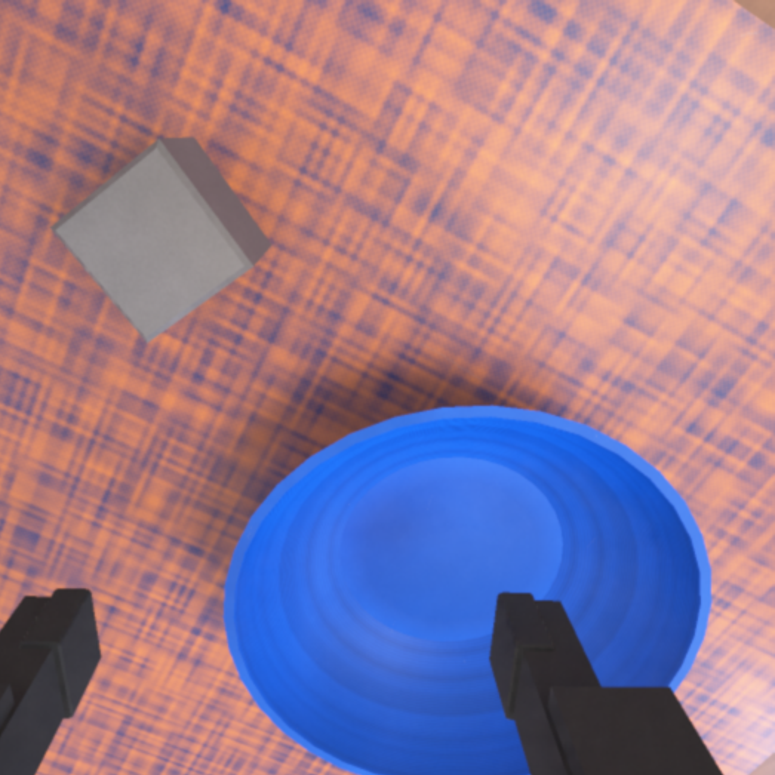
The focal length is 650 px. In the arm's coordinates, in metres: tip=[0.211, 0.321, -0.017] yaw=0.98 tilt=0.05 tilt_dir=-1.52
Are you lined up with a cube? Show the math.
Cube: at (163, 234)
Going straight down, the gripper lands at: (312, 523)
Offset right in the image ~ -0.033 m
Offset up in the image ~ 0.090 m
Image right, in the arm's axes = (cos(yaw), sin(yaw)) = (cos(0.98), sin(0.98)) = (0.557, 0.830)
Image up, in the arm's axes = (-sin(yaw), cos(yaw)) = (-0.830, 0.557)
Move = offset right * image right + offset up * image up = -0.033 * (0.557, 0.830) + 0.090 * (-0.830, 0.557) = (-0.093, 0.023) m
New position = tip + move = (0.211, 0.321) + (-0.093, 0.023) = (0.118, 0.344) m
Distance to move = sqrt((-0.093)**2 + 0.023**2) = 0.096 m
Lined up (within 0.02 m)? 0.096 >= 0.02, so no
